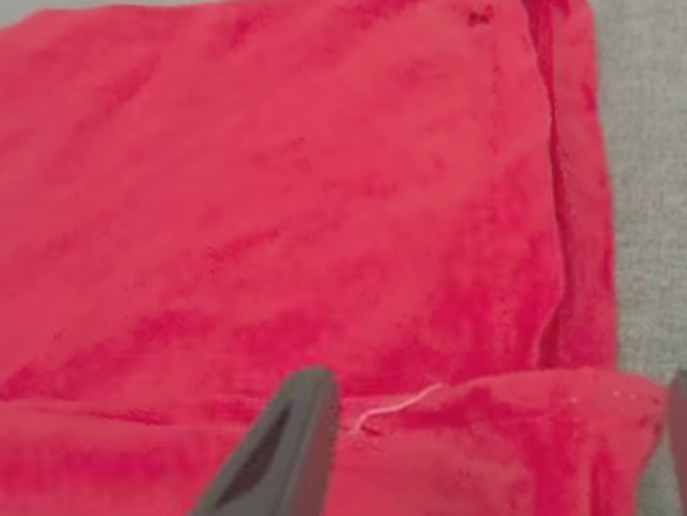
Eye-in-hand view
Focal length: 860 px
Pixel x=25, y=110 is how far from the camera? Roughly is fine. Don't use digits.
two hundred seventy-three millimetres
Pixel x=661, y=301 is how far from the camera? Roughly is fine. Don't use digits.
one hundred seventy millimetres
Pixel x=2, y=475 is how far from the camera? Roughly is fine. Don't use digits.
one hundred eighty-three millimetres
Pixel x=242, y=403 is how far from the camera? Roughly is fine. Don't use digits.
one hundred seventy-nine millimetres
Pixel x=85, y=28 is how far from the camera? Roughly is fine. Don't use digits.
two hundred eighty-nine millimetres
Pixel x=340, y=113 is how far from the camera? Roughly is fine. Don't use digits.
two hundred thirty-three millimetres
